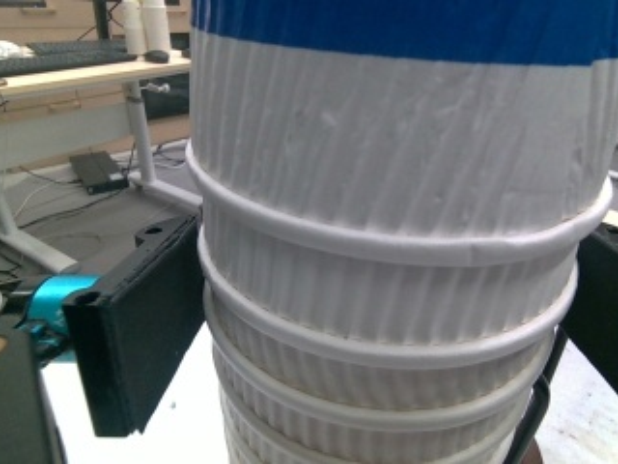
dist the surface at (140, 136) to the surface at (476, 120)?
[A] 1.98 m
[B] 1.37 m
A
dist the surface at (182, 285) to the surface at (163, 192)?
[A] 1.94 m
[B] 1.11 m
A
Find the distance between the surface at (557, 289) and the camera.
[A] 0.02 m
[B] 0.01 m
[C] 0.03 m
[D] 0.06 m
D
What is the depth value of the surface at (140, 136)?
[A] 1.84 m
[B] 1.31 m
[C] 2.59 m
A
